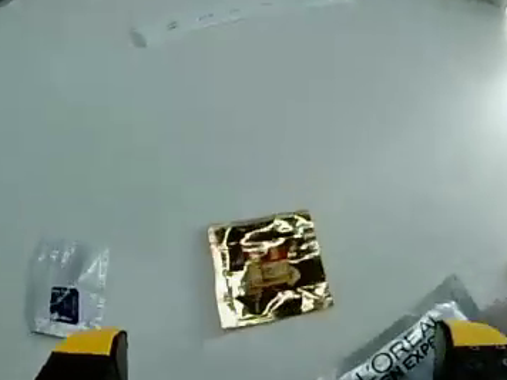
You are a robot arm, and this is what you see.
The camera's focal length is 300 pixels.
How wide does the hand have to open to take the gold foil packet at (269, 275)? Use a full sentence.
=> For the gold foil packet at (269, 275), the width is 6.2 cm.
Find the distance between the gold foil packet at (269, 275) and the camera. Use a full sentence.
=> In this image, the depth of the gold foil packet at (269, 275) is roughly 16.7 cm.
